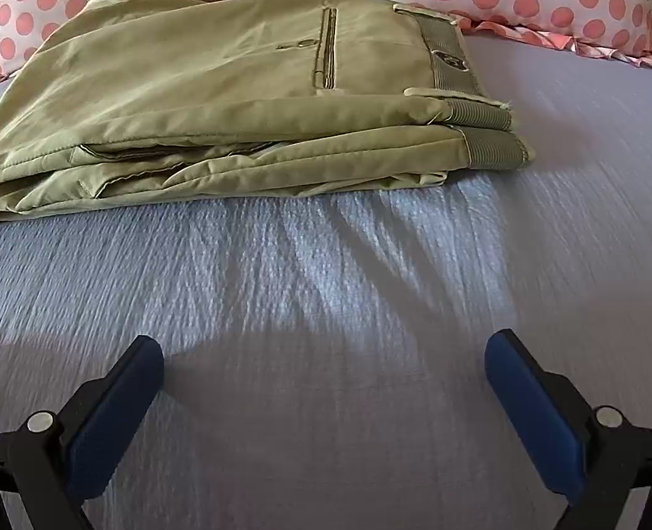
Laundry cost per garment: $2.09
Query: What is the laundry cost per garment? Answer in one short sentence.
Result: The laundry cost per garment is $2.09.
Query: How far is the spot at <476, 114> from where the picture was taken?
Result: Maybe 161 mm.
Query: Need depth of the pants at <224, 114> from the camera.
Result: 148 mm, roughly.
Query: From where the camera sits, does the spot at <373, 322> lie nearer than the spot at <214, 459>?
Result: no
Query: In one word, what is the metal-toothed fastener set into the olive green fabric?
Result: Zipper
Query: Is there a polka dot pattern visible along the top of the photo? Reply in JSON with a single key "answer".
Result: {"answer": "yes"}
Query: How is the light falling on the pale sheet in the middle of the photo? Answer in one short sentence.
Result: Soft light gives the sheet a gentle sheen, with shadowed areas around it.
